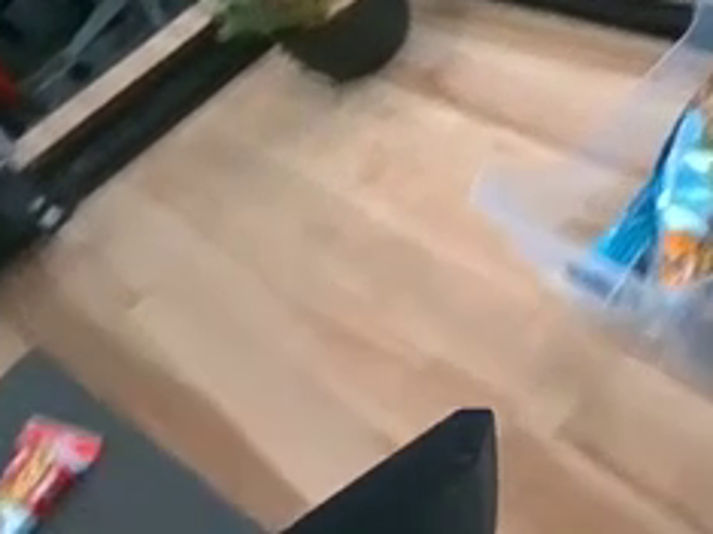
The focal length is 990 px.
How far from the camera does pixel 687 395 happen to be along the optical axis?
0.381 meters

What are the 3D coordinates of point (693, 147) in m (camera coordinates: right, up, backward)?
(0.143, 0.052, -0.401)

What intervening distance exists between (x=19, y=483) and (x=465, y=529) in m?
0.497

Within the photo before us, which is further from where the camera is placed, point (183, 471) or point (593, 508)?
point (183, 471)

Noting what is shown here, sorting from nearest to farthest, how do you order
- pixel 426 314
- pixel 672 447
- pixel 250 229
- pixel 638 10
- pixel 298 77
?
pixel 672 447 → pixel 426 314 → pixel 638 10 → pixel 250 229 → pixel 298 77

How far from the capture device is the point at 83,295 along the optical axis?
69.5 centimetres

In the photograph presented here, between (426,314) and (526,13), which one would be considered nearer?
(426,314)

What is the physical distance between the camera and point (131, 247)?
70.8 cm

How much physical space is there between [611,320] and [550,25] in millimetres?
304

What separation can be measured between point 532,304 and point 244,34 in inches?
18.03

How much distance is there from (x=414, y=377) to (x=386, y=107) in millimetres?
249

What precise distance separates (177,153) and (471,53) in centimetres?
24.0

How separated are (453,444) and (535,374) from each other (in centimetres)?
35.0

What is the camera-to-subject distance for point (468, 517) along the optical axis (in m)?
0.088

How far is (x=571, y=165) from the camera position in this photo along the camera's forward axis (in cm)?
52.3

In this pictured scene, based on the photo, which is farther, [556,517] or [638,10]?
[638,10]

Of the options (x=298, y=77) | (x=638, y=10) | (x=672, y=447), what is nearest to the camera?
(x=672, y=447)

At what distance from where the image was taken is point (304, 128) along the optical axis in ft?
2.312

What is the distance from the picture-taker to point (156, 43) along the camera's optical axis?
0.941 m

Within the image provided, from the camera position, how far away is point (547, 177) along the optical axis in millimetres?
528

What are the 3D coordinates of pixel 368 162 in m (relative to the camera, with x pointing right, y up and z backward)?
(0.011, 0.066, -0.632)

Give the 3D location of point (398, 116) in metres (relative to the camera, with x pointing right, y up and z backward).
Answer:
(0.031, 0.098, -0.655)

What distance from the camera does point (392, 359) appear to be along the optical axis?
494mm
